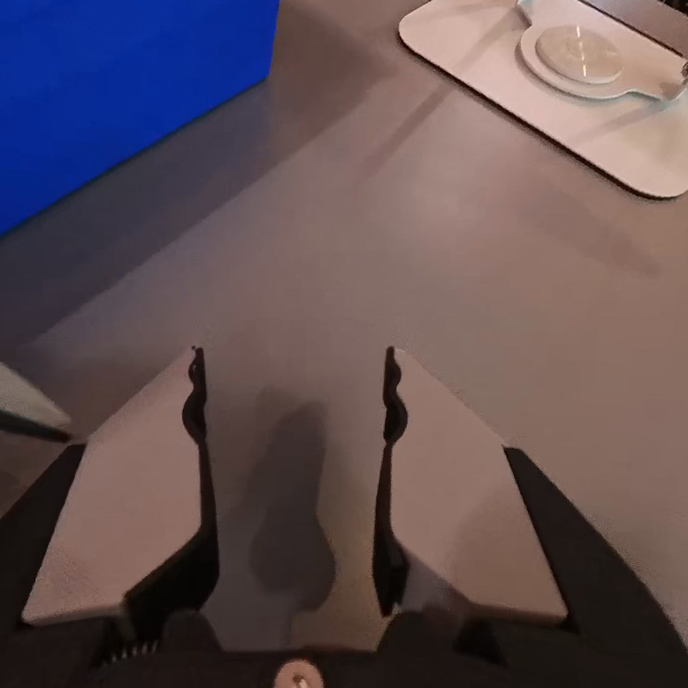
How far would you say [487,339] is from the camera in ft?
0.737

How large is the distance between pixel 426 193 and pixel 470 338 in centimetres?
9.7

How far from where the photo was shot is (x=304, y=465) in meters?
0.174

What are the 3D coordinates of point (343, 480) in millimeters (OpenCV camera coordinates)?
(-1, 57, 174)

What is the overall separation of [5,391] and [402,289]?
0.599ft

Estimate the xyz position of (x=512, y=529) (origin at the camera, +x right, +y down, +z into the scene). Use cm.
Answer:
(2.8, 3.2, 7.4)

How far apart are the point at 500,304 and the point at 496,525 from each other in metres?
0.179

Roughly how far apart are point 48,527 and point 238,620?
0.337ft

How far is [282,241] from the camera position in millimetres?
231

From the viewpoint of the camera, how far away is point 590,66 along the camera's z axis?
0.345 metres

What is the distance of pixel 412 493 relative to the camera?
80 millimetres

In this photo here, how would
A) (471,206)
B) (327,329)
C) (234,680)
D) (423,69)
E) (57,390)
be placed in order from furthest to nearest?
1. (423,69)
2. (471,206)
3. (327,329)
4. (57,390)
5. (234,680)

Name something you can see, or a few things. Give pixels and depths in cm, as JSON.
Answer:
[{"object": "blue bin", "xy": [5, 72], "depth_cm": 15.7}, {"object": "bare table", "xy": [505, 322], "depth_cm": 23.3}]

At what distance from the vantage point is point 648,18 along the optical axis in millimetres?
423

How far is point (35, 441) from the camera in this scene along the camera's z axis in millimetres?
156

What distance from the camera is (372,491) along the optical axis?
175mm

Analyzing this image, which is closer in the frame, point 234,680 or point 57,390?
point 234,680
